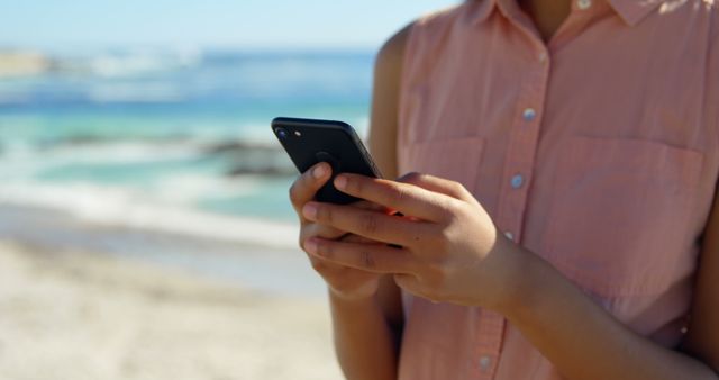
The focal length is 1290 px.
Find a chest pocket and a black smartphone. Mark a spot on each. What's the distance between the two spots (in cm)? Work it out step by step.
Chest pocket: at (621, 214), depth ≈ 111.2 cm
Black smartphone: at (325, 150), depth ≈ 106.0 cm
Gap across the image ≈ 26.0 cm
Depth gap = 111.2 - 106.0 = 5.2 cm
Total distance = sqrt(gap across the image^2 + depth gap^2) = sqrt(26.0^2 + 5.2^2) = 26.5 cm
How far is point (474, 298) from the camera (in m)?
1.024
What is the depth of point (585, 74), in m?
1.151
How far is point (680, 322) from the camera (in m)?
1.150
